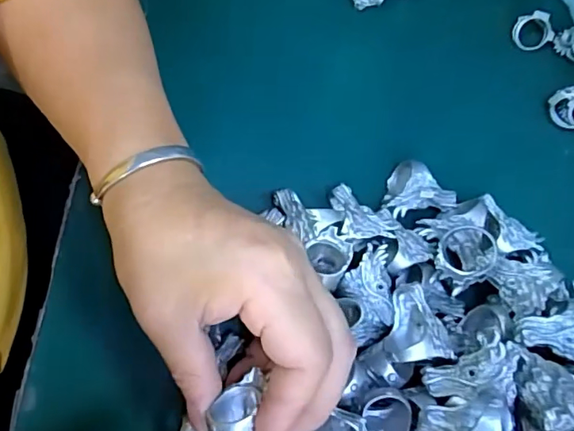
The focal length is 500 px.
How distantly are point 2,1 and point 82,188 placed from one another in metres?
0.10

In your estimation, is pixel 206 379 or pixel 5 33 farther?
pixel 5 33

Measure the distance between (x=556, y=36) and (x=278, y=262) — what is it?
24.7 cm

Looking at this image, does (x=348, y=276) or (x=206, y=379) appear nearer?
(x=206, y=379)

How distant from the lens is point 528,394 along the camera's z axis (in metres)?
0.23

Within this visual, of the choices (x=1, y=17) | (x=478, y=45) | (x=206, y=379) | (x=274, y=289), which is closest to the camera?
(x=274, y=289)

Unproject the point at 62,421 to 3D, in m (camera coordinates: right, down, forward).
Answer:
(-0.114, 0.105, 0.240)

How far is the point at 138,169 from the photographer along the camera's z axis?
202mm

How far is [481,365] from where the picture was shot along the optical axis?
0.24 meters

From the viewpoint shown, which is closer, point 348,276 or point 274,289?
point 274,289

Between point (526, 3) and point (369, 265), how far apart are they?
19.5cm

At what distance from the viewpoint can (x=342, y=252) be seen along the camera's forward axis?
0.841ft

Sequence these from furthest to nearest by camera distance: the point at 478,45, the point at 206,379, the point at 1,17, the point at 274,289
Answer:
the point at 478,45, the point at 1,17, the point at 206,379, the point at 274,289

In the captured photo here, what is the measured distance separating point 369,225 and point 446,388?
0.273ft

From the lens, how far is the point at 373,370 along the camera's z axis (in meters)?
0.25

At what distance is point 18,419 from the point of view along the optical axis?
240mm

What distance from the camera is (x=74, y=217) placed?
0.859 feet

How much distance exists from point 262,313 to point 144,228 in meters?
0.06

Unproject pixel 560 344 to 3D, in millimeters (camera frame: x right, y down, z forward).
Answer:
(119, 58, 249)

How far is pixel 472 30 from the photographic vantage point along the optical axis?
0.33 metres

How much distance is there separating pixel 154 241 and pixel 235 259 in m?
0.03

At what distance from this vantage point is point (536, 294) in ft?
0.85

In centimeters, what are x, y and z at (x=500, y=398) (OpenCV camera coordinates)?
(8.7, 7.7, 23.1)
